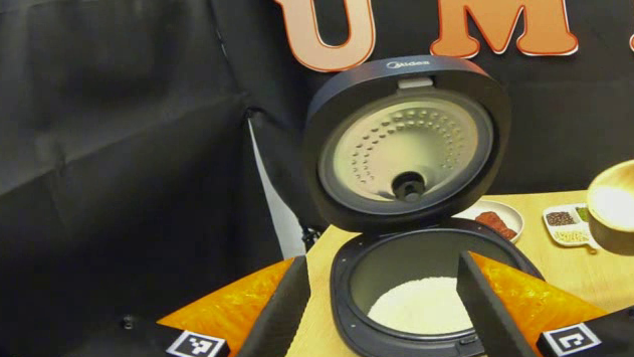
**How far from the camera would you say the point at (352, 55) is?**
0.771m

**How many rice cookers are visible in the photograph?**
There is one rice cooker visible.

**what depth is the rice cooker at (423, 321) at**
0.374m

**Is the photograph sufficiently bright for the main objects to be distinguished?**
The photograph is bright enough for the main objects to be distinguished clearly.

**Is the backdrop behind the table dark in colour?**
Yes, the backdrop behind the table is dark in colour.

